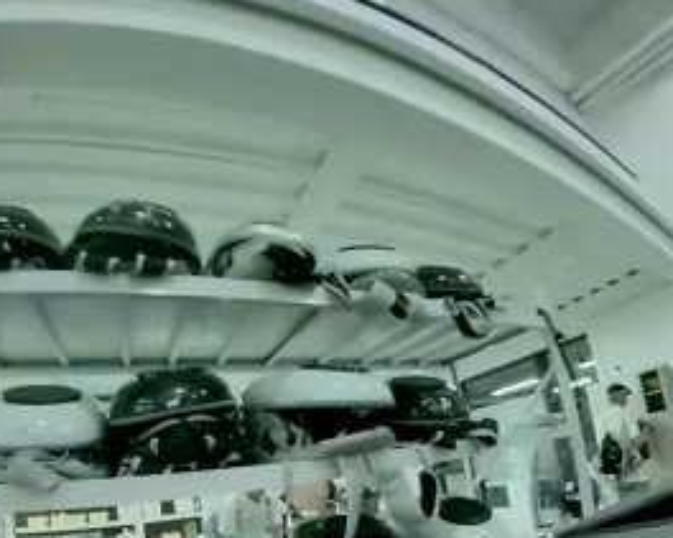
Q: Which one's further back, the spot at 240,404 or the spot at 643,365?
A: The spot at 643,365.
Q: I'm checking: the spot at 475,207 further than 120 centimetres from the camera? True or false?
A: True.
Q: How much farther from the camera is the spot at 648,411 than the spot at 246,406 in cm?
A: 215.4 centimetres.
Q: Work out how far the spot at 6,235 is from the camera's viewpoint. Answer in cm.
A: 66.8 centimetres.
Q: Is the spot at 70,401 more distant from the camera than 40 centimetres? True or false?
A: True.
